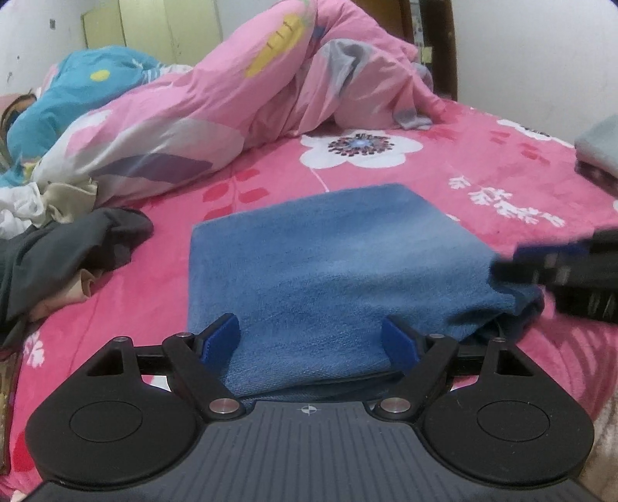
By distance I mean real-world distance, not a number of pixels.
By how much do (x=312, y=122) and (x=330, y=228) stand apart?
443mm

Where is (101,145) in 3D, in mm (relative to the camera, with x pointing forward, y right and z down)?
(399, -379, -202)

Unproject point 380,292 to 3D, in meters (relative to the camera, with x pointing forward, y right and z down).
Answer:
(0.175, 0.042, 0.021)

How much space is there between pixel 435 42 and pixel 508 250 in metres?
2.430

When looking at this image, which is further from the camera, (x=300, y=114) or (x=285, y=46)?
(x=300, y=114)

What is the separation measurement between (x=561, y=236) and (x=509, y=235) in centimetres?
7.3

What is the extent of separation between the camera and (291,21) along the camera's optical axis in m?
0.473

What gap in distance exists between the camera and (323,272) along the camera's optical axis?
19.2 centimetres

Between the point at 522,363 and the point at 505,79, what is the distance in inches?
71.59

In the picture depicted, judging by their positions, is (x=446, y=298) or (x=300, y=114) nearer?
(x=446, y=298)

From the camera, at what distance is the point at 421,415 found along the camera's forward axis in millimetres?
60

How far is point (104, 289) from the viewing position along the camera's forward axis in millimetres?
280

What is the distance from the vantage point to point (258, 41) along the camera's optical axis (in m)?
0.433

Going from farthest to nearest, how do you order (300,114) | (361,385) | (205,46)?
(205,46) > (300,114) > (361,385)

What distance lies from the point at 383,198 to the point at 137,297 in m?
0.272

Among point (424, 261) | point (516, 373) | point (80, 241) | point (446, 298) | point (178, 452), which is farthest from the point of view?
point (80, 241)

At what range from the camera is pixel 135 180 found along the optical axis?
1.452 feet

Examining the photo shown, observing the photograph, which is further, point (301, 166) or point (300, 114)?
point (300, 114)

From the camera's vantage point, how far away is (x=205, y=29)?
4.548ft

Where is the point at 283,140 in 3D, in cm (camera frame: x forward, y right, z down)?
(59.8, -6.1, -25.2)

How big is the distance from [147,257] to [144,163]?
0.207 metres

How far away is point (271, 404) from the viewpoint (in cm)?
6.4

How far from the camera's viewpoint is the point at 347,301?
0.564 ft
